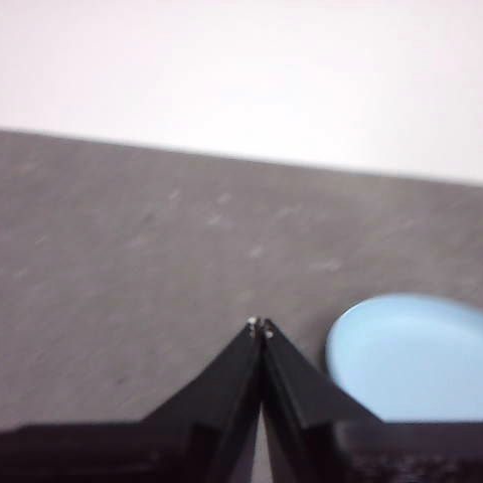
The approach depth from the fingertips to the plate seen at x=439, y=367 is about 0.19 m.
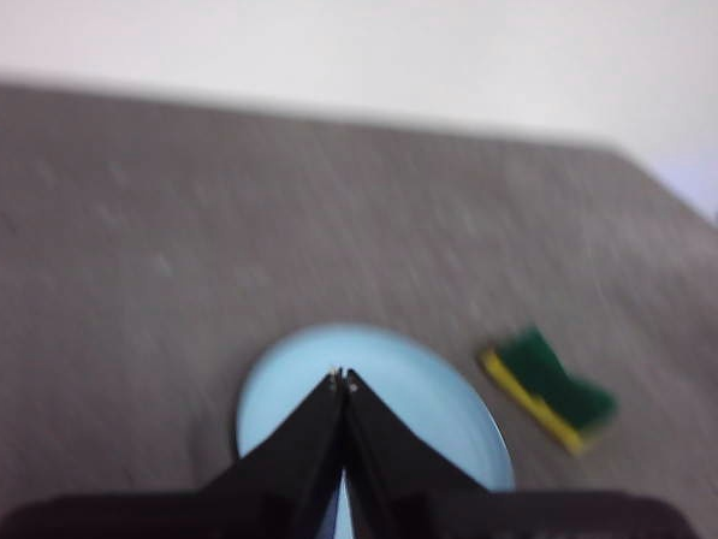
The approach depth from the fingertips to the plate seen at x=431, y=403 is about 0.27 m.
